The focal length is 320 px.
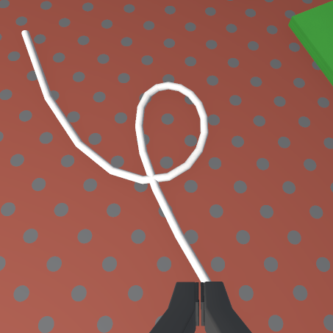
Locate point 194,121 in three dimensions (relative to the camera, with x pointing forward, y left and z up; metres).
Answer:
(0.184, -0.016, 0.026)

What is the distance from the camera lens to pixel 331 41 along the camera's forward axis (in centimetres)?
19.2

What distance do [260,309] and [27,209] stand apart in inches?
4.96

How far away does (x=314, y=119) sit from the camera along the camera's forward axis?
0.600ft

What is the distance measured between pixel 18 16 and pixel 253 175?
17.7cm

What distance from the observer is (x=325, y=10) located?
0.656 ft

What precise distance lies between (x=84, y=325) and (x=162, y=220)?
0.196 ft

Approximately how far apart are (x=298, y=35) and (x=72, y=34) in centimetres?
14.3

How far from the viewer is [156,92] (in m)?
0.188

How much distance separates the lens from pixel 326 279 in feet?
0.504

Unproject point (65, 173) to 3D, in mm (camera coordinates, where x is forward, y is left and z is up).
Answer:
(174, 53, -4)

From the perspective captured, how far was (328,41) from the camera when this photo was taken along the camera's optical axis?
192 millimetres

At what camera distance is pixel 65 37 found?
20.4 cm

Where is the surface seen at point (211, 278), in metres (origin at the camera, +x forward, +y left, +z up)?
(0.155, -0.022, -0.055)

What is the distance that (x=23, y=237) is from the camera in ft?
0.538

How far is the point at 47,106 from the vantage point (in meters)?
0.188
